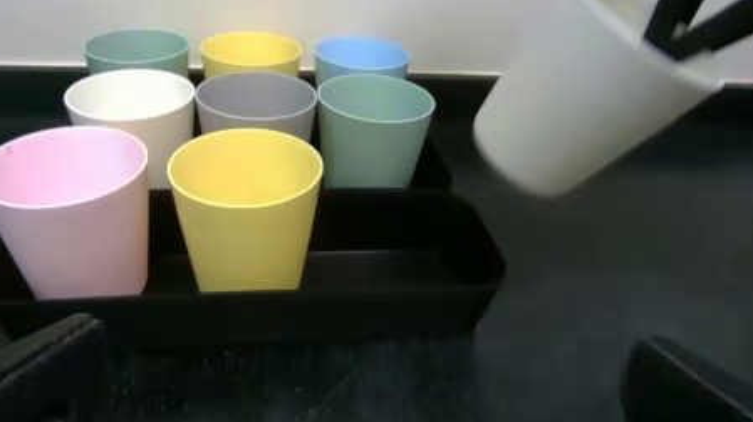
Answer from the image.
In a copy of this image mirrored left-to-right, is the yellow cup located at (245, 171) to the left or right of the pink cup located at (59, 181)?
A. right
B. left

B.

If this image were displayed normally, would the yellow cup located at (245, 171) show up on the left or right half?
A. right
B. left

B.

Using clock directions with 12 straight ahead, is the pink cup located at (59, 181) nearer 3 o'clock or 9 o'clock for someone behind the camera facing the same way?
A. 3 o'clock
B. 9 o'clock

B.

